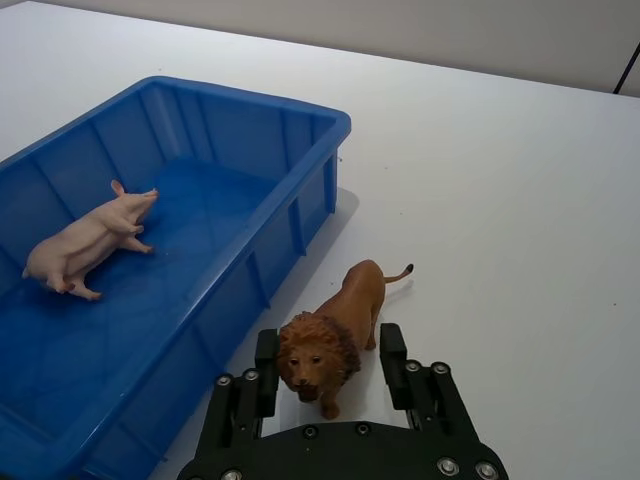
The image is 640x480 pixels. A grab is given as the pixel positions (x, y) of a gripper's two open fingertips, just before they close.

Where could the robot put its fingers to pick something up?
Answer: [[302, 304], [391, 361]]

